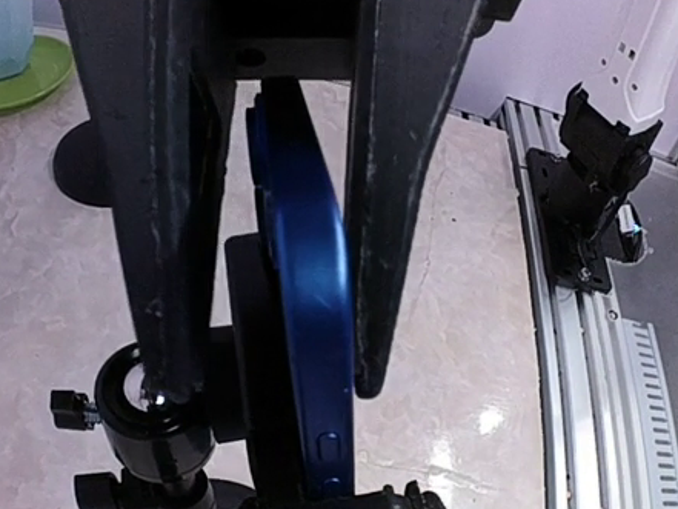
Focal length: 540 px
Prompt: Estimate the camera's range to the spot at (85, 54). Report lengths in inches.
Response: 2.7 inches

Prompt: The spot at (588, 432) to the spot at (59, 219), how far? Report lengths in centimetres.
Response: 45.1 centimetres

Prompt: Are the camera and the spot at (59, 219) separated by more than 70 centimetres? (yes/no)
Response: No

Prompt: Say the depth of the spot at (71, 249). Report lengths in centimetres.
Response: 38.4 centimetres

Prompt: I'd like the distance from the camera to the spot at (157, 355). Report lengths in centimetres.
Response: 7.7 centimetres

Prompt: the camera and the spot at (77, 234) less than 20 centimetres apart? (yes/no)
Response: No

